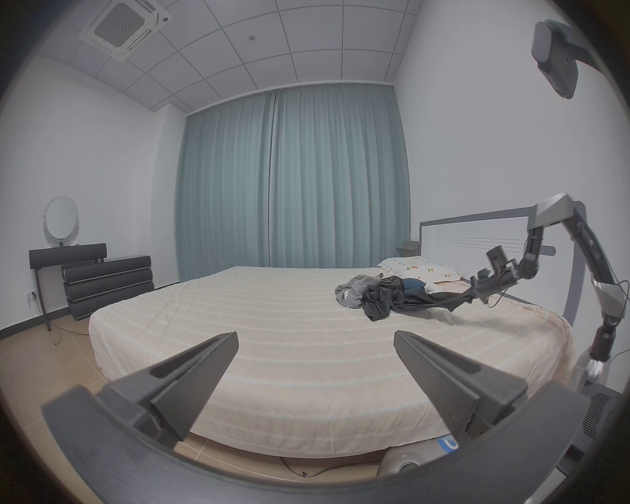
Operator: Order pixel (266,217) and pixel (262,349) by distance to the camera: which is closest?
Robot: From the camera's viewpoint, the closer of pixel (266,217) and pixel (262,349) is pixel (262,349).
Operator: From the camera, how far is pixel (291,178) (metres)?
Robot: Pixel (291,178) lies at roughly 1.93 m from the camera.
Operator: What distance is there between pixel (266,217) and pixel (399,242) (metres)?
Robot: The straight-line distance between pixel (266,217) and pixel (399,242) is 1.64 m.
